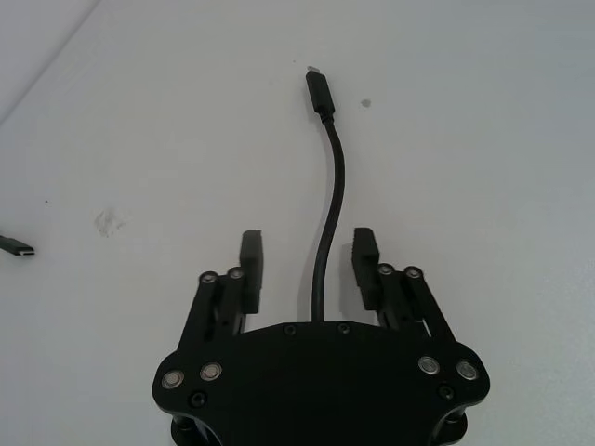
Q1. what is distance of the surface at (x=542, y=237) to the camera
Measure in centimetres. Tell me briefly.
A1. The depth is 16.8 centimeters.

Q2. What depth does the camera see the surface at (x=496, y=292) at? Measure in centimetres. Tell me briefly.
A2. About 16.6 centimeters from the camera.

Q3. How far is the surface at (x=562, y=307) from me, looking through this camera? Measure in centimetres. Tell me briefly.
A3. 15.7 centimeters.

